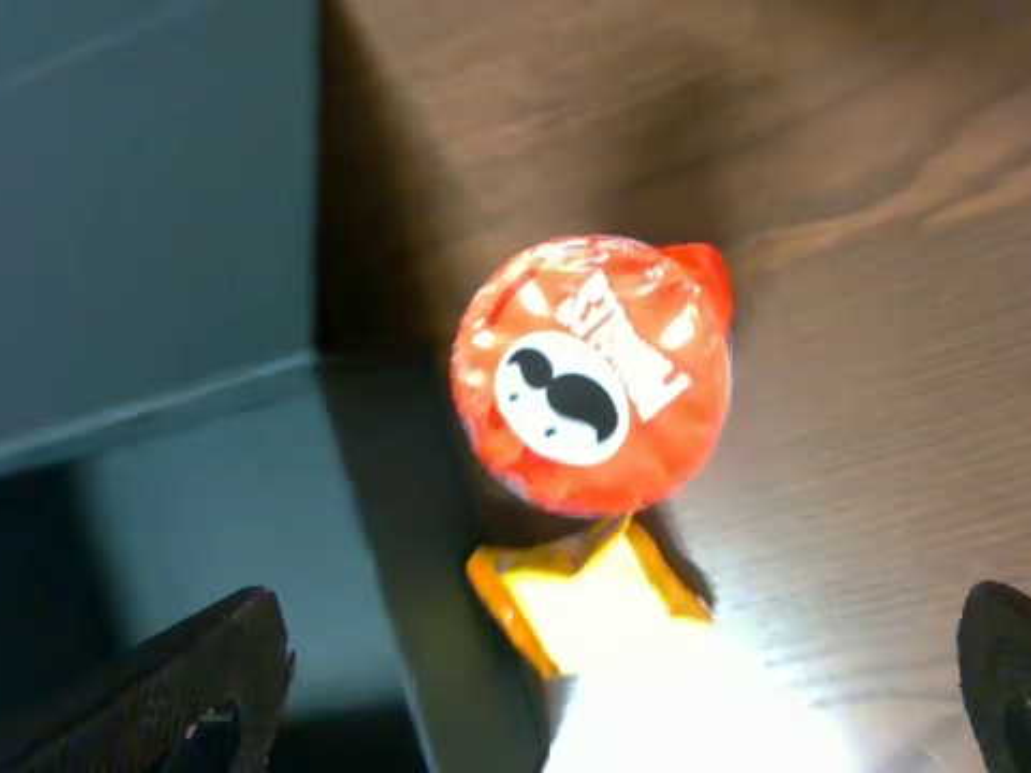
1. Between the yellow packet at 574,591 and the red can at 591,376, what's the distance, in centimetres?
~11.7 cm.
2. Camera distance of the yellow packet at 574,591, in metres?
~0.264 m.
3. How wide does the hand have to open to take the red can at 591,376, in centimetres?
~7.2 cm.
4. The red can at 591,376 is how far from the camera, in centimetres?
~17.9 cm.
